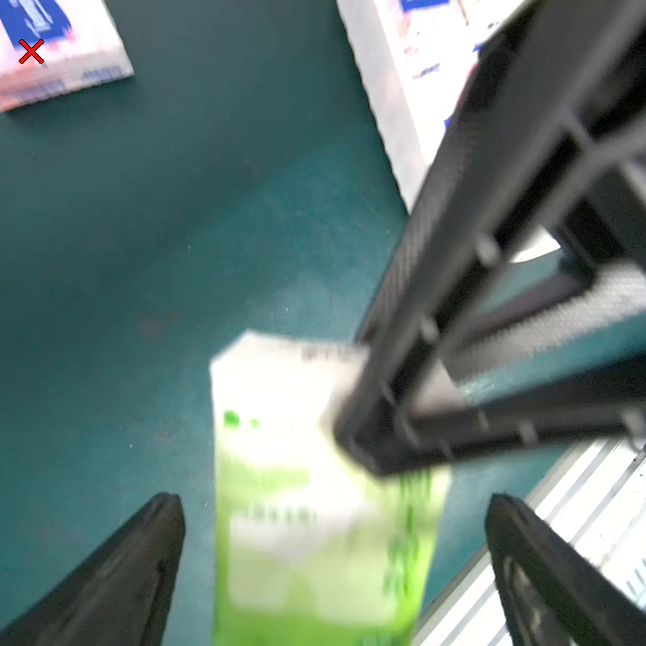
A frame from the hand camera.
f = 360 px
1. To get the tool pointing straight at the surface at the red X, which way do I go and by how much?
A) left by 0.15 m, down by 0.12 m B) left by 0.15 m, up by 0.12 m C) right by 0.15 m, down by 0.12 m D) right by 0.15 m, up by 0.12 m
B) left by 0.15 m, up by 0.12 m
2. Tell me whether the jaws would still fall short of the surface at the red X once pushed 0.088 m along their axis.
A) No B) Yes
B) Yes
